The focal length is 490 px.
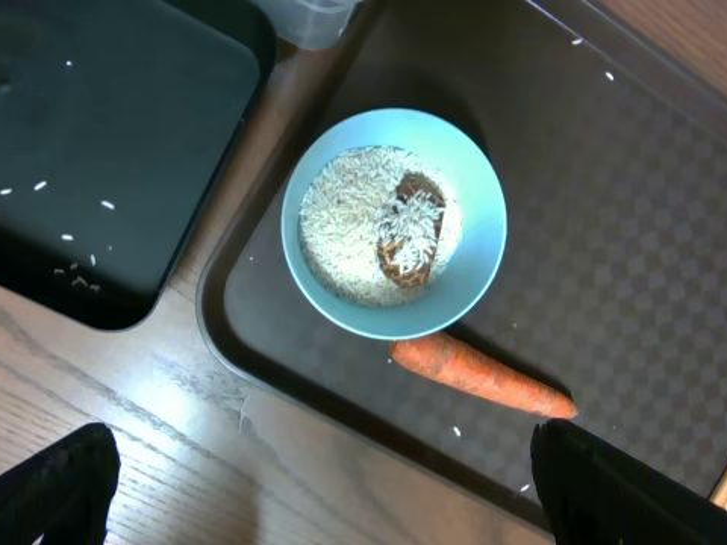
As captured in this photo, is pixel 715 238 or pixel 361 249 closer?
pixel 361 249

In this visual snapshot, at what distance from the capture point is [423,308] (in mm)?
285

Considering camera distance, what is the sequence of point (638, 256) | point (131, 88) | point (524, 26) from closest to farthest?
point (131, 88) → point (524, 26) → point (638, 256)

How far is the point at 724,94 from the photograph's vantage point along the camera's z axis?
344 millimetres

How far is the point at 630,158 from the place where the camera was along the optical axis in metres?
0.33

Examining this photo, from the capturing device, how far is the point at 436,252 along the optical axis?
28.8 centimetres

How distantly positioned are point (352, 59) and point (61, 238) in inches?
7.90

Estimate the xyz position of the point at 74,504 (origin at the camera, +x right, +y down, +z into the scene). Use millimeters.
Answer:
(-48, 38, 77)

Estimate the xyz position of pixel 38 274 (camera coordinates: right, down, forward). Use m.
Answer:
(-0.188, 0.001, 0.270)

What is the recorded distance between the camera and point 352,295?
288mm

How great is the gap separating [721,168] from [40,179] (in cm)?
43.1

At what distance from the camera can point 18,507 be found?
62mm

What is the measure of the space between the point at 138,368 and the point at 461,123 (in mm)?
248

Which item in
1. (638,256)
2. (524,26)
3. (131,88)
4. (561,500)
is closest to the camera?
(561,500)

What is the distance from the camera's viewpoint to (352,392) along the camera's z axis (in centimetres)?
31.0

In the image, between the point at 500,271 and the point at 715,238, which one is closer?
the point at 500,271

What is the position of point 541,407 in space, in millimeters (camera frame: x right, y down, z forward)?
(109, 84, 313)

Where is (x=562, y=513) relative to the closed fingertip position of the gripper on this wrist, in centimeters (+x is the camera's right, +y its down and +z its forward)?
(4.3, 0.9, -0.6)

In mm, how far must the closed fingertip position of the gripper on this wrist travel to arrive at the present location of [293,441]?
227

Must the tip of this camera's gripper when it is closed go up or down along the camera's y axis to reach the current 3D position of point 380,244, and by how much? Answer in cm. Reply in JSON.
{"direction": "up", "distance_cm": 5.0}

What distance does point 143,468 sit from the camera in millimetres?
291

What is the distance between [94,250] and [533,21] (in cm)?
30.2

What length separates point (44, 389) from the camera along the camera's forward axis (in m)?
0.28

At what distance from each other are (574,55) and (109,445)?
33.9 cm

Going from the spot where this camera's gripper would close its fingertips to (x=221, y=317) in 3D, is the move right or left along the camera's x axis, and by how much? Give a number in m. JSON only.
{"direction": "left", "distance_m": 0.077}

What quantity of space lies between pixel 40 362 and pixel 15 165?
0.378ft
